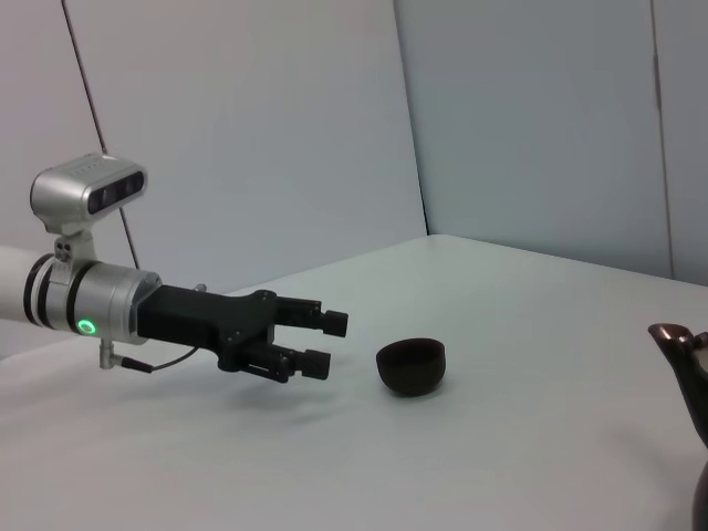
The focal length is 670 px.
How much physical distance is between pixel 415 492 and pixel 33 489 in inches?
10.29

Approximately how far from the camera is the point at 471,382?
0.489 metres

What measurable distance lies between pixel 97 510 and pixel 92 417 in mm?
152

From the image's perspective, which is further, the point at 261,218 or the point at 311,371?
the point at 261,218

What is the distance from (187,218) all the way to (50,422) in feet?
1.077

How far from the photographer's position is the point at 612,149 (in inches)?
26.30

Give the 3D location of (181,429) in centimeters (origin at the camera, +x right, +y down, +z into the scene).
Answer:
(-13.3, 12.0, 49.8)

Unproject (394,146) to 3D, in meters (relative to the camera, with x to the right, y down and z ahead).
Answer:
(0.046, -0.167, 0.928)

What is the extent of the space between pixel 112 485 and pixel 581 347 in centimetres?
34.7

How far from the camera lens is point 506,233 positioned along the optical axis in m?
0.844

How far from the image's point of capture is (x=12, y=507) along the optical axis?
0.432 metres

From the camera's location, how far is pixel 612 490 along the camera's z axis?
0.344 m

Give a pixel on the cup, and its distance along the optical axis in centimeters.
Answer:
(412, 366), 46.7 centimeters

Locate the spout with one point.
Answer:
[677, 337]

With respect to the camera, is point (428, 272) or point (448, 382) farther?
point (428, 272)

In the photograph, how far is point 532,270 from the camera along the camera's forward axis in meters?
0.728

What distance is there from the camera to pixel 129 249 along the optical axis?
802 millimetres

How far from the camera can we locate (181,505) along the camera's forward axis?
0.399 meters
